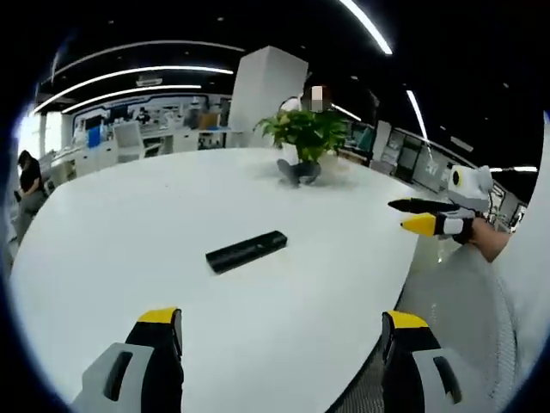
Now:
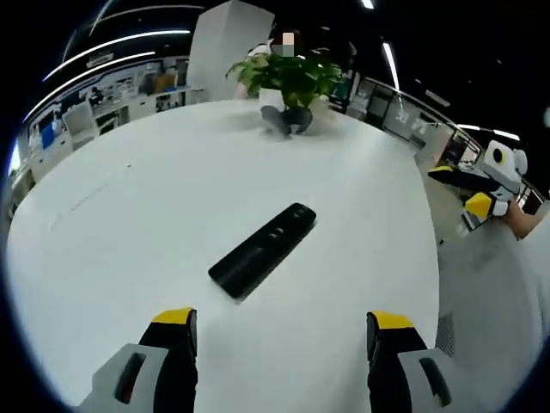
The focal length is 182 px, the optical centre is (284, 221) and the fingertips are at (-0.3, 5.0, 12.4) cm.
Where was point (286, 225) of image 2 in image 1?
[265, 244]
